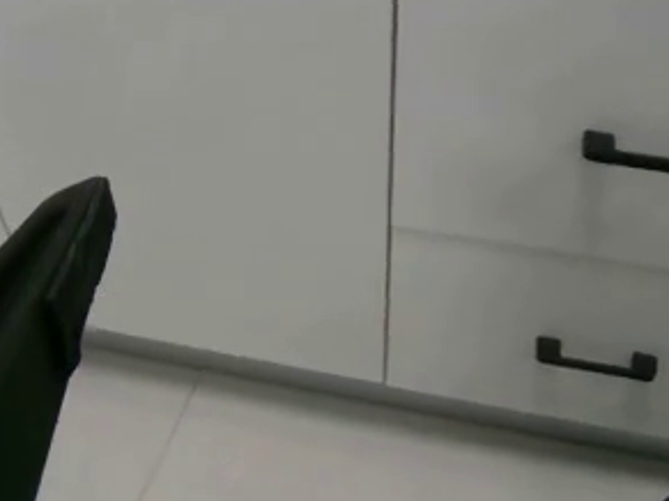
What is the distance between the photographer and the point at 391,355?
0.705 metres

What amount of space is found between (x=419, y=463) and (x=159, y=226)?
0.358 meters

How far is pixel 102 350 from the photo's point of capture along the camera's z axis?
0.880m

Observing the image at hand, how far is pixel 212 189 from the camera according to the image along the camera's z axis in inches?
24.80

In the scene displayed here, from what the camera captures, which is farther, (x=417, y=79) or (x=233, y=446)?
(x=233, y=446)

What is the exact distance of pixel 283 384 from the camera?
2.748 ft

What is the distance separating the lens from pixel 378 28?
499 millimetres

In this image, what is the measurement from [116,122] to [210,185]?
89 mm

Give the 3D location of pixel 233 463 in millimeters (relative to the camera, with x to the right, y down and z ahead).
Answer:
(-103, 220, 785)

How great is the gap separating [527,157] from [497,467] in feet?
1.243

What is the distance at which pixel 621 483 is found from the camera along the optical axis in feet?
2.474

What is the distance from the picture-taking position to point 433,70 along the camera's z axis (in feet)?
1.665

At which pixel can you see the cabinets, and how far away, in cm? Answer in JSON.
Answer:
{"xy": [171, 28], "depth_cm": 54.1}

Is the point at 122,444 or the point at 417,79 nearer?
the point at 417,79

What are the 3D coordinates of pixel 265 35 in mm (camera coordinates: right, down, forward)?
(-46, -150, 525)

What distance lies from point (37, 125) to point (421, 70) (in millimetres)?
332

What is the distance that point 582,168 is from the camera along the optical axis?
52.5 centimetres

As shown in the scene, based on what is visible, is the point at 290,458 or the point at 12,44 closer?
the point at 12,44
